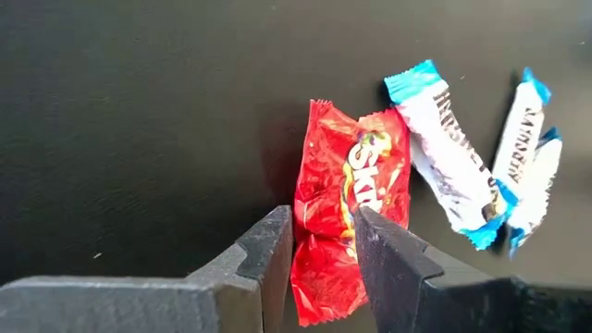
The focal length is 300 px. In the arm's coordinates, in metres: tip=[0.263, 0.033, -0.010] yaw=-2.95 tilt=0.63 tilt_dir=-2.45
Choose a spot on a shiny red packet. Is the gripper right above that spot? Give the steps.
Shiny red packet: at (347, 208)
Going straight down, the gripper lands at: (325, 221)
Gap right in the picture: about 0.003 m
Gap up in the picture: about 0.006 m
Picture right, in the arm's axes = (cos(yaw), sin(yaw)) = (cos(-2.95), sin(-2.95)) = (-0.982, -0.190)
Picture up, in the arm's axes = (-sin(yaw), cos(yaw)) = (0.190, -0.982)
Move = gap right * picture right + gap up * picture up = 0.003 * (-0.982, -0.190) + 0.006 * (0.190, -0.982) = (-0.002, -0.006) m
Goal = tip + move = (0.263, 0.033) + (-0.002, -0.006) = (0.261, 0.027) m
Distance to move = sqrt((-0.002)^2 + (-0.006)^2) = 0.006 m
Lined up (within 0.02 m)? 0.006 < 0.02, so yes
